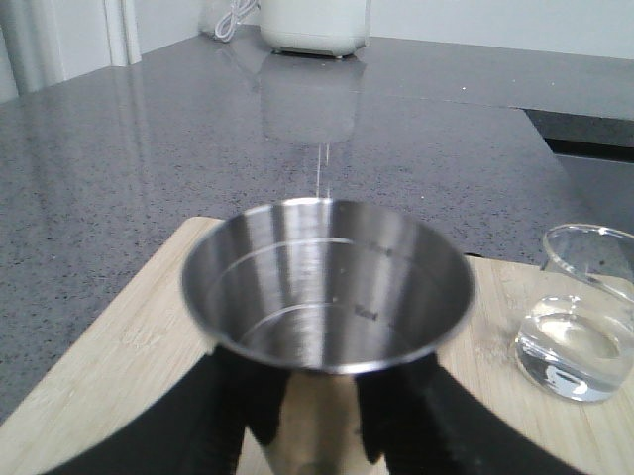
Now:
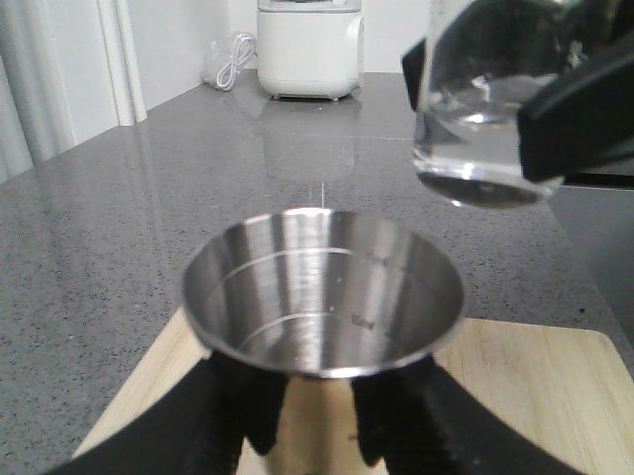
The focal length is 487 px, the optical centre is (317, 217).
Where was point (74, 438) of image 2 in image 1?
[55, 355]
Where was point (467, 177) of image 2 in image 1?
moved
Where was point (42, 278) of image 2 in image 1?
[24, 200]
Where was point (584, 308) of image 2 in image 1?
[604, 260]
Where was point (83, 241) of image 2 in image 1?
[70, 168]
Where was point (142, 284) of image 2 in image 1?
[133, 212]
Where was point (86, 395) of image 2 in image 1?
[70, 313]
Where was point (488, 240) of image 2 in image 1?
[501, 193]
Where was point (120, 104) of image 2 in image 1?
[113, 42]
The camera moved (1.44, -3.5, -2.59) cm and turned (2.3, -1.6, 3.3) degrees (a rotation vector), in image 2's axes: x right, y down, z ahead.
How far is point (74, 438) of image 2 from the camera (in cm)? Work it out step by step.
Match in image 1: (55, 355)
Lens distortion: small
Corrected for the turn = (55, 355) rotated by (-2.3, 1.6, -3.3) degrees = (78, 389)
Parallax in y = 389 - 438 = -49 px
Pixels from centre = 389 - 217 = 172 px
Depth = (focal length * move down - pixels from centre * move ahead) / parallax = (487 * (-3.5) - 172 * (-2.59)) / (-49) = (-1704.5 - (-445.48)) / (-49) = -1259.02 / (-49) = 25.7 cm
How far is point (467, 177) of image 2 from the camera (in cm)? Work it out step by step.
Match in image 1: it moved, so can't triangulate
Depth ≈ 13.4 cm
